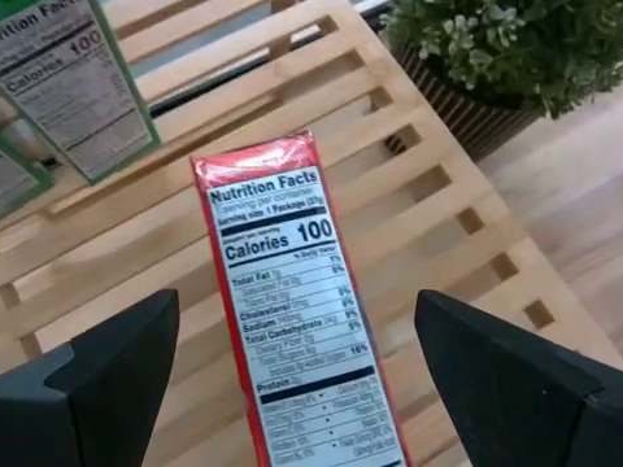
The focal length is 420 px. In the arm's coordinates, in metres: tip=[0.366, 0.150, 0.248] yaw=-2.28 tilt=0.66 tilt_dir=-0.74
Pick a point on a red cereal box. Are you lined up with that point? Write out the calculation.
Red cereal box: pixel (299, 305)
Where the gripper would land if lowered vertically: (297, 318)
Error right in the image ≈ 0.000 m
Error up in the image ≈ 0.004 m
Image right, in the arm's axes = (cos(yaw), sin(yaw)) = (cos(-2.28), sin(-2.28)) = (-0.651, -0.759)
Image up, in the arm's axes = (-sin(yaw), cos(yaw)) = (0.759, -0.651)
Move = error right · image right + error up · image up = 0.000 · (-0.651, -0.759) + 0.004 · (0.759, -0.651) = (0.003, -0.003) m
Goal = tip + move = (0.366, 0.150) + (0.003, -0.003) = (0.369, 0.147) m
Distance to move = √(0.003² + (-0.003)²) = 0.004 m
Lined up (within 0.02 m)? 0.004 < 0.02, so yes
